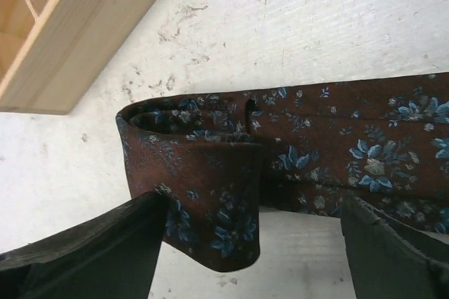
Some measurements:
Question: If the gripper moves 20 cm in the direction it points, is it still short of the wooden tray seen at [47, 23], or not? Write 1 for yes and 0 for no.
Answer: 0

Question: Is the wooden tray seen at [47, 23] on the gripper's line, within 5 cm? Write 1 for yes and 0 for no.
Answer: 0

